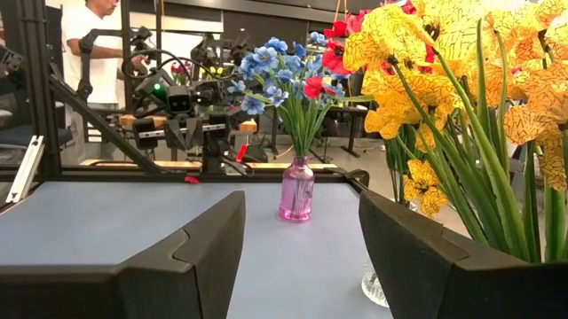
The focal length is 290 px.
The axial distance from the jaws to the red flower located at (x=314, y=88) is 8 inches.
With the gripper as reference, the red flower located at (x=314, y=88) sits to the right.
